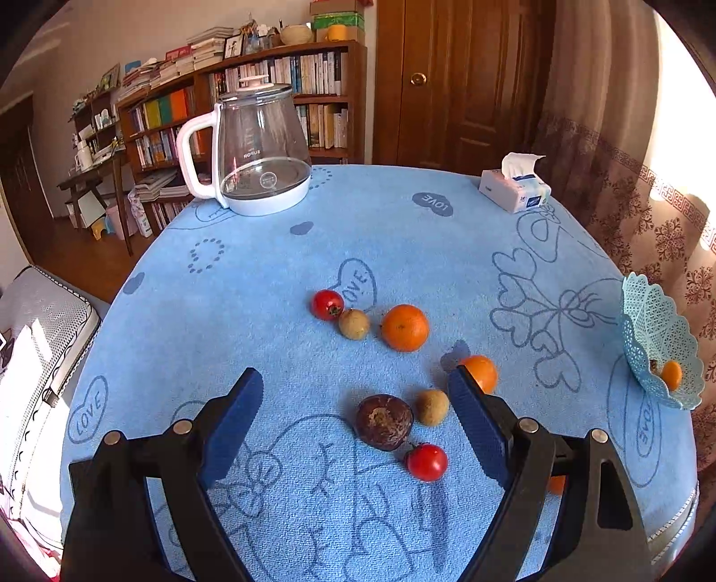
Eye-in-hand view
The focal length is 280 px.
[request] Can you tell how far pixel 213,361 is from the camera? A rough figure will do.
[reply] roughly 22 cm
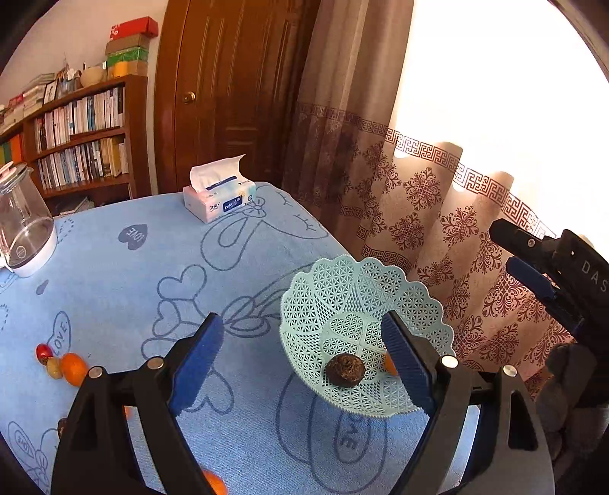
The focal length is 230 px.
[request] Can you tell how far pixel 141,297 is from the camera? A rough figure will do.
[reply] roughly 26 cm
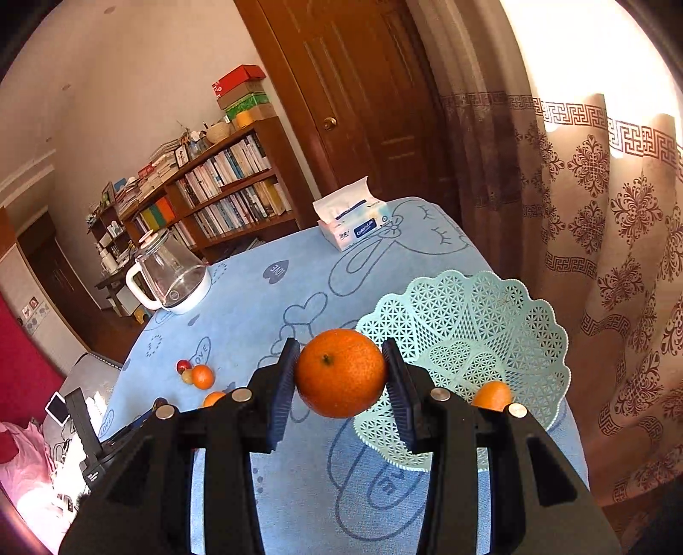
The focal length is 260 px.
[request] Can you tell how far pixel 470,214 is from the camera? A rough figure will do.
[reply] roughly 102 cm
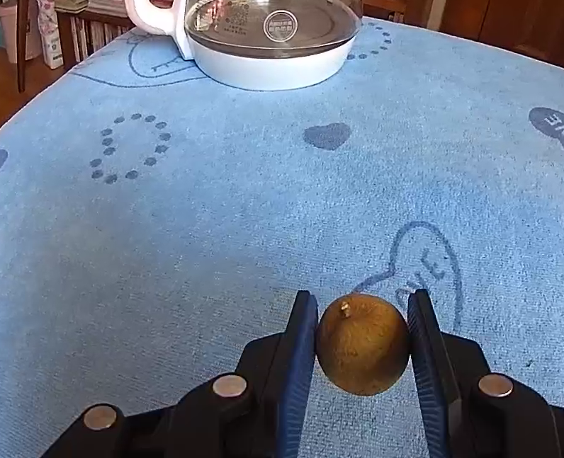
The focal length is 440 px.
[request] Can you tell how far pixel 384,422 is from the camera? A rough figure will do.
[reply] roughly 16 cm
